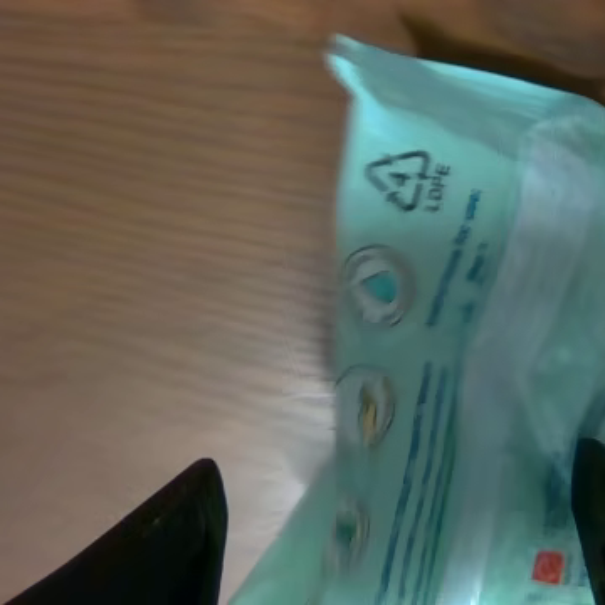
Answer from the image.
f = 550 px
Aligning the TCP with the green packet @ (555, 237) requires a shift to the right.
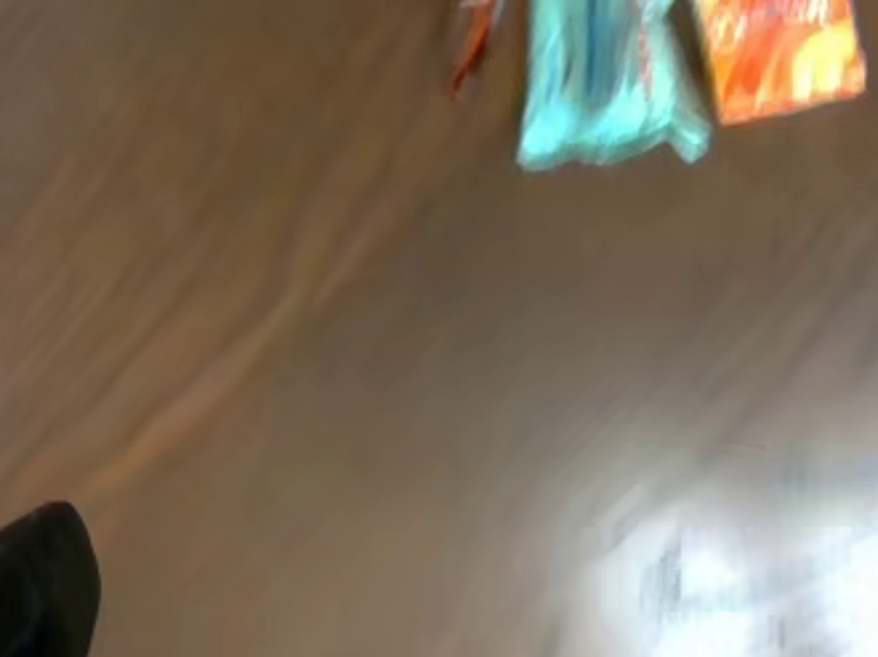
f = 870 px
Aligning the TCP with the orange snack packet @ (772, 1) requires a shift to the right.
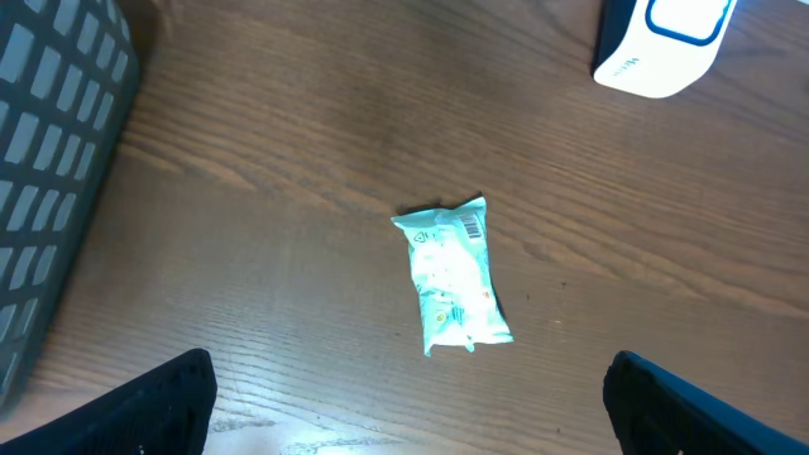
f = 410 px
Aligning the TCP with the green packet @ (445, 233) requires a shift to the right.
